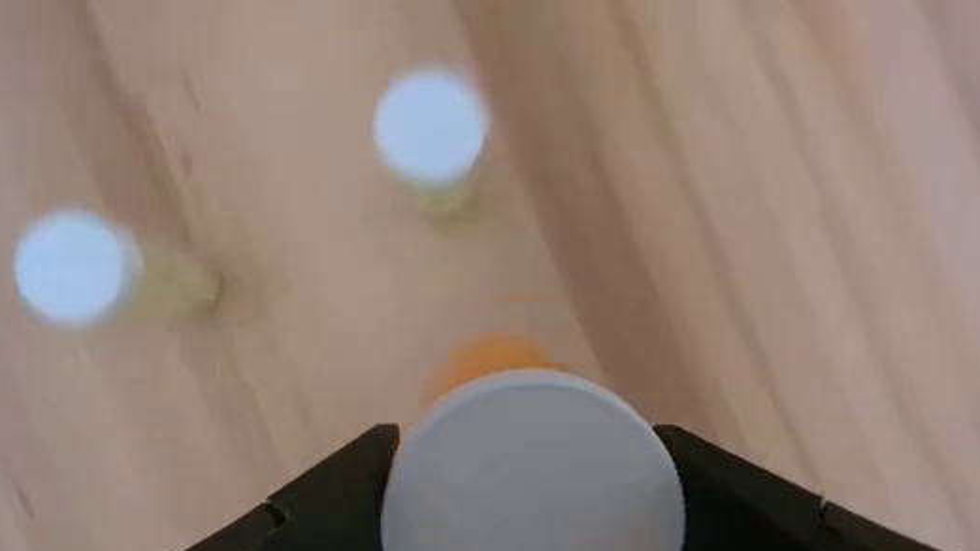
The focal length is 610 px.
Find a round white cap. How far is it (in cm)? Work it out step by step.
Location: (78, 265)
Opposite edges: (78, 212), (78, 325)
Span in the image = 325 - 212 = 113 px
Real span: about 2.6 cm
Distance from the camera = focal length * real span / span in the image = 610 * 2.6 / 113 = 14.0 cm
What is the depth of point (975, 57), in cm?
20.0
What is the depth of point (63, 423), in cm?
20.3
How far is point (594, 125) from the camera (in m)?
0.20
